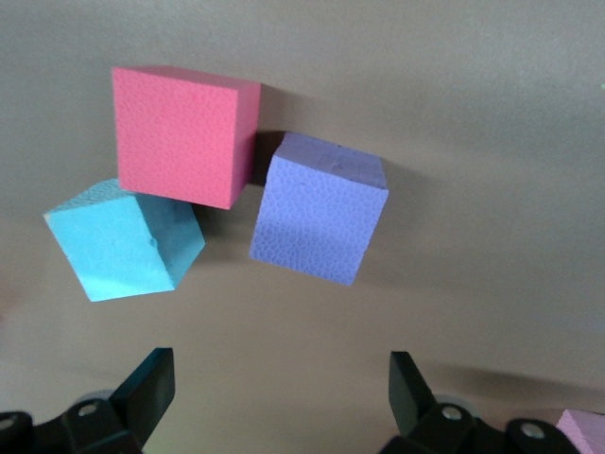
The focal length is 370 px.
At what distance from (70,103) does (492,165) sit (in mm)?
272

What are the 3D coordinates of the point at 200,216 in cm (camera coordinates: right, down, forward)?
(-7.5, -1.1, 26.1)

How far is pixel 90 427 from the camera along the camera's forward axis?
0.317ft

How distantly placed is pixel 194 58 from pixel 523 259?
253mm

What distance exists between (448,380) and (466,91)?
0.762 feet

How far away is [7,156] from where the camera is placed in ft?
0.835

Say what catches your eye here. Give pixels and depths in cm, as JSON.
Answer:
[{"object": "red block", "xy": [179, 132], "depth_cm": 17.7}, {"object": "light blue block", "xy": [129, 241], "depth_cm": 20.6}, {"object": "purple block", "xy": [320, 208], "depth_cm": 18.5}]

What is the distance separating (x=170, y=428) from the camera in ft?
1.220

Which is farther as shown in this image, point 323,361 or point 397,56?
point 323,361

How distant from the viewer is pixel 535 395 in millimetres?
309

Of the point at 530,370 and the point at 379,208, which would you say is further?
the point at 530,370

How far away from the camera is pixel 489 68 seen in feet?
0.671

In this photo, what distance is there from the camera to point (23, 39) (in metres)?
0.220

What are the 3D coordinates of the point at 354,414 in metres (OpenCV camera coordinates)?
(0.046, 0.170, 0.338)

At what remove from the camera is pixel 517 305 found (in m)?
0.271

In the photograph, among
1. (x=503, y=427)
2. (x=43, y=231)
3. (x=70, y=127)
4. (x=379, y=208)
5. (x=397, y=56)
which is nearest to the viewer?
(x=379, y=208)

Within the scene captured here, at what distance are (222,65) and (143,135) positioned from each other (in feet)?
0.231

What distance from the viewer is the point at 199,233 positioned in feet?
0.861
